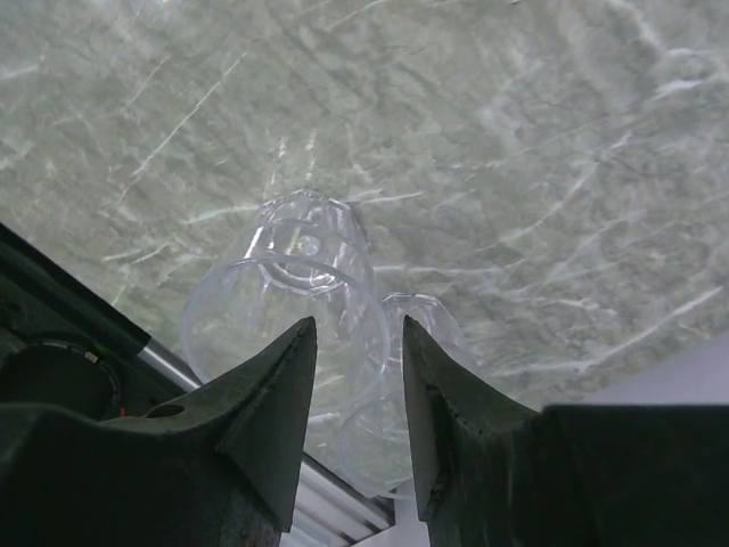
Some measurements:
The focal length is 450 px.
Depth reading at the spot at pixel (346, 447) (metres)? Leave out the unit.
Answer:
0.353
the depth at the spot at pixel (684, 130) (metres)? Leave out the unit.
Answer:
0.228
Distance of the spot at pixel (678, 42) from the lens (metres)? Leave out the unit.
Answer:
0.206
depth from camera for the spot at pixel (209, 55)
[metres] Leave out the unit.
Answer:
0.204
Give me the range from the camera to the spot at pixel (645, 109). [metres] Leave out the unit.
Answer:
0.222
